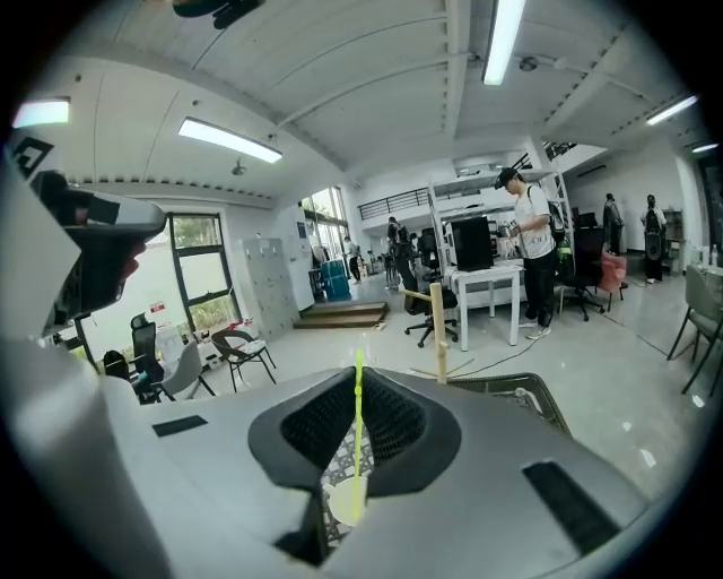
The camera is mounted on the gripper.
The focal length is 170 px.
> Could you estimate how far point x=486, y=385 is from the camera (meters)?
0.387 m
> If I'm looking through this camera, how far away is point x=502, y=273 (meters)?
1.206 m
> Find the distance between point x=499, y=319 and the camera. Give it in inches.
69.4 in
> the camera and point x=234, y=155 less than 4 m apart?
yep
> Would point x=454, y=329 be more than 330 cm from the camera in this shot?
nope
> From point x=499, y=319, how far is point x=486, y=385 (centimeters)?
193.3 cm
